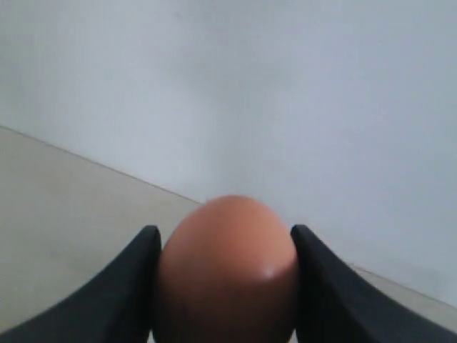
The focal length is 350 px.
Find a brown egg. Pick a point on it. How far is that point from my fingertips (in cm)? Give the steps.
Where the fingertips would meet: at (225, 250), depth ≈ 12.0 cm
Brown egg: at (226, 281), depth ≈ 8.5 cm
Ahead = object depth - fingertip depth = 8.5 - 12.0 = -3.5 cm
Right of the fingertips ≈ 0.0 cm
Down from the fingertips ≈ -0.2 cm
Distance = √(ahead² + right² + down²) = √((-3.5)² + 0.0² + (-0.2)²) = 3.5 cm
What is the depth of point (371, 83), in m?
0.376
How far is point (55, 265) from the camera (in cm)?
44.6
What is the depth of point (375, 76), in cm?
37.1
